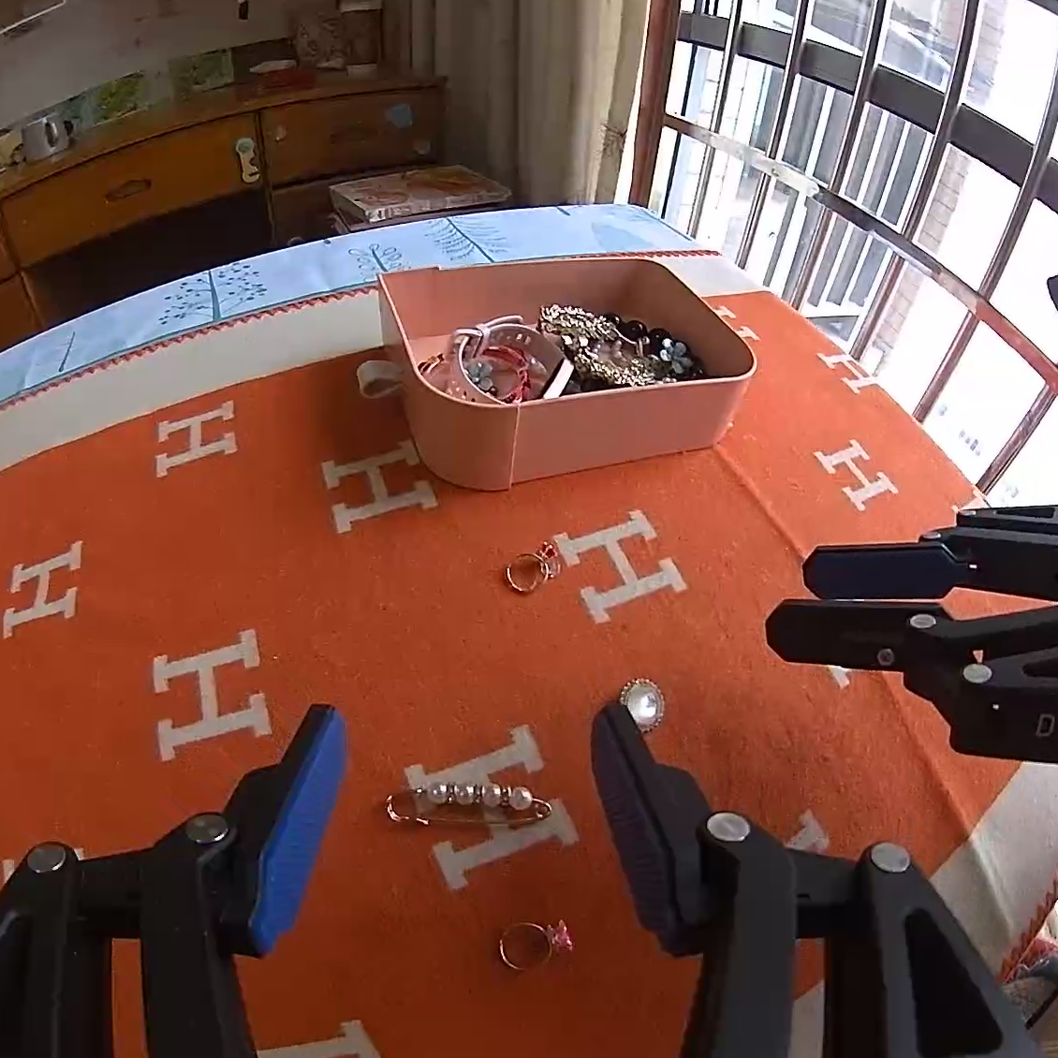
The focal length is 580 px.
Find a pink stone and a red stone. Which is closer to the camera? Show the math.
Pink stone: at (534, 943), depth ≈ 15.2 cm
Red stone: at (531, 566), depth ≈ 23.5 cm
Depths: 15.2 < 23.5
Answer: pink stone
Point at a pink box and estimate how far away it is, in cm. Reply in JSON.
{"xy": [609, 431], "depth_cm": 24.9}
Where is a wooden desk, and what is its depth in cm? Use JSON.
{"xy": [131, 197], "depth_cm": 72.8}
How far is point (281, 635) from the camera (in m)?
0.213
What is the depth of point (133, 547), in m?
0.235
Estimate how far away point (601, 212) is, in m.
0.481
